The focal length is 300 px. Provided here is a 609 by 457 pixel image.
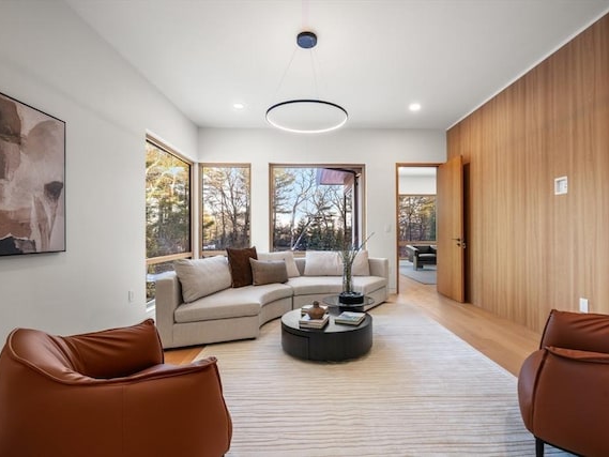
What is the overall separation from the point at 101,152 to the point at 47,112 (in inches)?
22.7

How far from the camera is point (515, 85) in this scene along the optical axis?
341 centimetres

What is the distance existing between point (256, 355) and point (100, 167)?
7.24 ft

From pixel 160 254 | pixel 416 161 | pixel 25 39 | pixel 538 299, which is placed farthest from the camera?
pixel 416 161

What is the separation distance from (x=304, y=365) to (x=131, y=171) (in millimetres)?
2632

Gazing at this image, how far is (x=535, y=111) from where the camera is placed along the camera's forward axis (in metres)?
3.11

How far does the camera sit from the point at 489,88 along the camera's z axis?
12.0ft

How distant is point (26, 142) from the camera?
207cm

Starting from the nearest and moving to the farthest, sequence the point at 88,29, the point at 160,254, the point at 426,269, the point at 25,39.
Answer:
the point at 25,39
the point at 88,29
the point at 160,254
the point at 426,269

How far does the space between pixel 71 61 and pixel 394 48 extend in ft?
9.01

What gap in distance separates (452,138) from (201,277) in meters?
4.48

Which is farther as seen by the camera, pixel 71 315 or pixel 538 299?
pixel 538 299

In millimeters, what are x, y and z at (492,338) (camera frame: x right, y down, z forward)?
(1931, 1128, 2994)

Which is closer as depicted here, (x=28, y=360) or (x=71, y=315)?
(x=28, y=360)

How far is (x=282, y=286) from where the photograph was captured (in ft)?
12.8

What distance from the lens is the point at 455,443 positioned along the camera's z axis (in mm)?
1557

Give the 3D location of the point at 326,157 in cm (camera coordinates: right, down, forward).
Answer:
(40, -122, 519)

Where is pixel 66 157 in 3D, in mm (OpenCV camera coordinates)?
(-1843, -550, 2442)

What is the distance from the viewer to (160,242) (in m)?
4.10

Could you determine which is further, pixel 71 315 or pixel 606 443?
pixel 71 315

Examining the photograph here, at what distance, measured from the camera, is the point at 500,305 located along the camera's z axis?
3720mm

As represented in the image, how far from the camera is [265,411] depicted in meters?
1.92

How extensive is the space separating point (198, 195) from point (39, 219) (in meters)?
3.08
